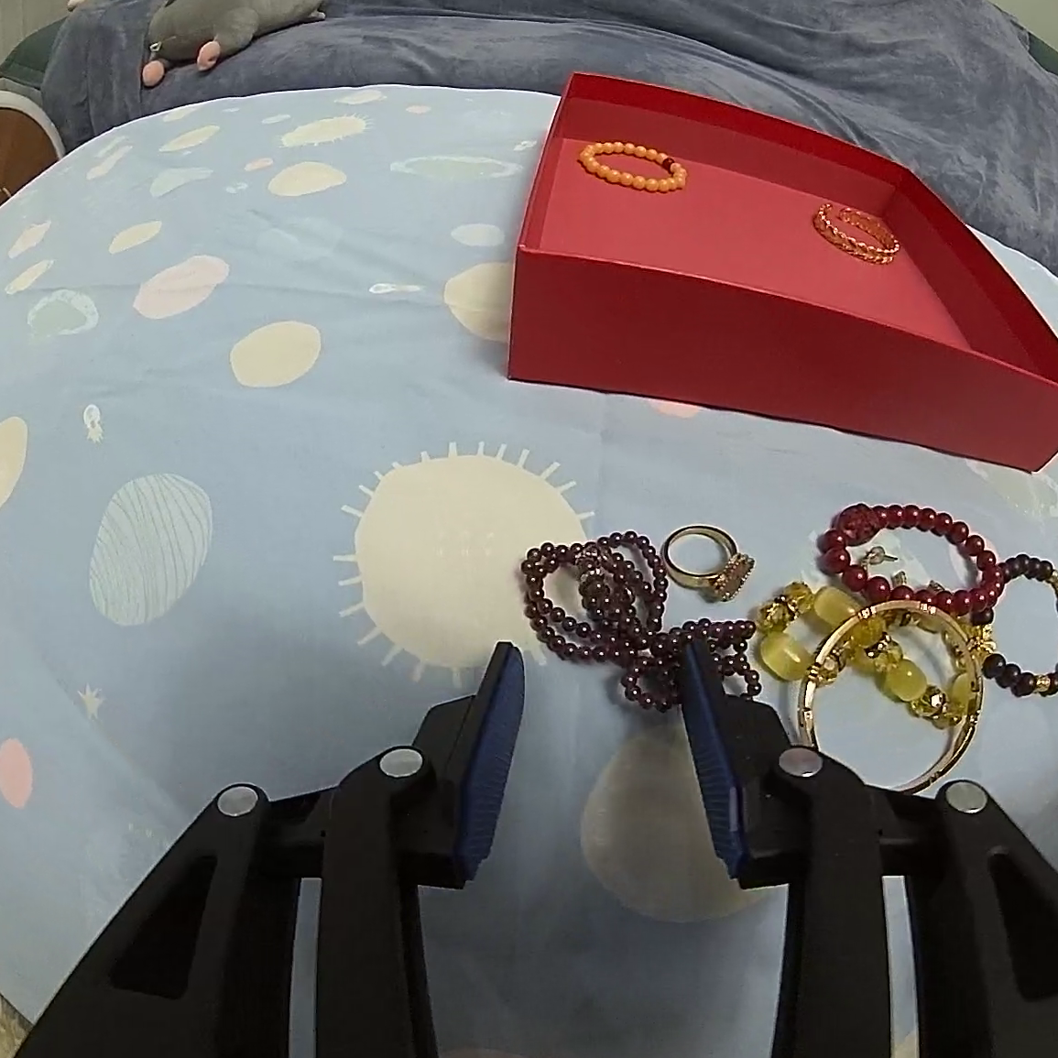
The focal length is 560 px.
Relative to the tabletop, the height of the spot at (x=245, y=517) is 0 inches.
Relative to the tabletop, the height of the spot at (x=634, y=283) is 2 inches.
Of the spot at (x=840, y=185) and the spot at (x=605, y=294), the spot at (x=840, y=185) is lower.
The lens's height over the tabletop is 5 inches.
